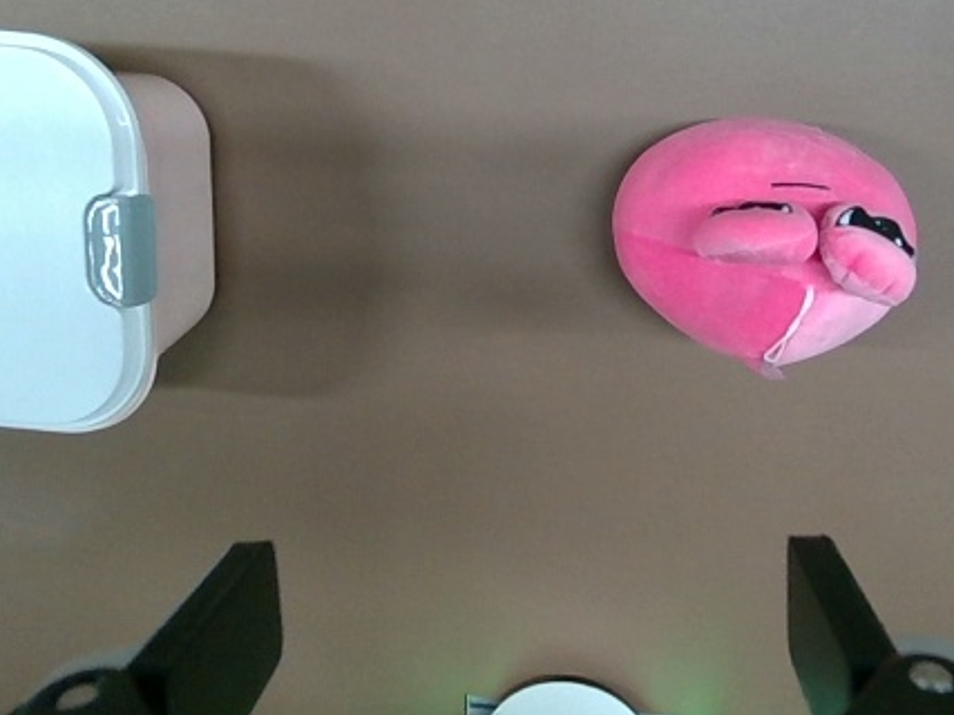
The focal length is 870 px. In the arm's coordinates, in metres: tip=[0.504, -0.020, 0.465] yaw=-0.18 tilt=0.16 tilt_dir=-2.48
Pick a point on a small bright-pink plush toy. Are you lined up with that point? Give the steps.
Small bright-pink plush toy: pixel (767, 235)
Where the gripper would land: (632, 190)
Error right in the picture ≈ 0.072 m
Error up in the picture ≈ -0.001 m
Picture right, in the arm's axes = (cos(yaw), sin(yaw)) = (cos(-0.18), sin(-0.18)) = (0.984, -0.179)
Picture up, in the arm's axes = (-sin(yaw), cos(yaw)) = (0.179, 0.984)
Move = error right · picture right + error up · picture up = 0.072 · (0.984, -0.179) + (-0.001) · (0.179, 0.984) = (0.071, -0.014) m
New position = tip + move = (0.504, -0.020) + (0.071, -0.014) = (0.575, -0.034) m
Distance to move = √(0.071² + (-0.014)²) = 0.072 m
Lined up (within 0.02 m)? 0.072 ≥ 0.02, so no
